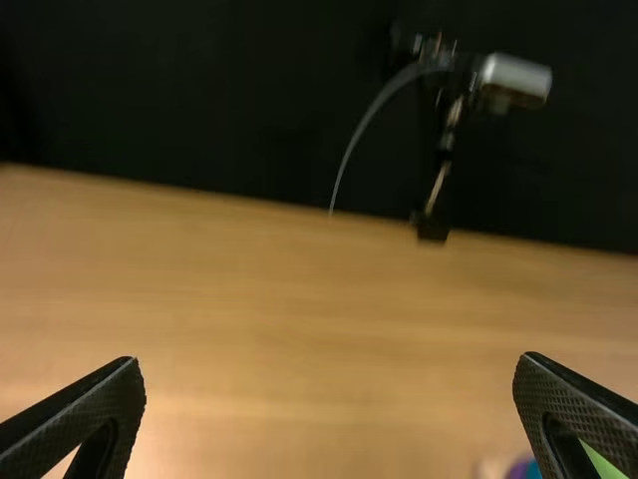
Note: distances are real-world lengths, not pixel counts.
distance from pixel x=105, y=236 to pixel x=472, y=184 is roughly 62.8 cm
Pixel x=27, y=67 lies at a distance from pixel x=322, y=137 of about 45.3 cm.
The distance from the camera to pixel x=322, y=137 is 66.5 cm.
The direct distance between pixel x=386, y=33 and pixel x=124, y=458 works out to 63.7 cm.
